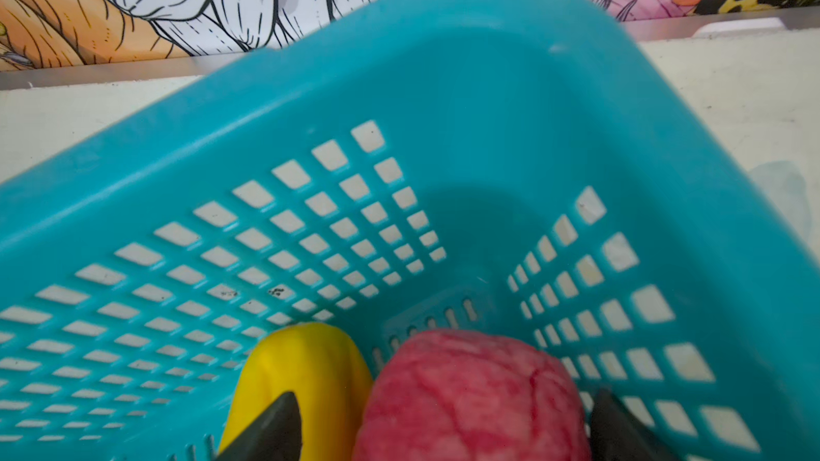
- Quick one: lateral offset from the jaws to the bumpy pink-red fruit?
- 0.7 cm to the right
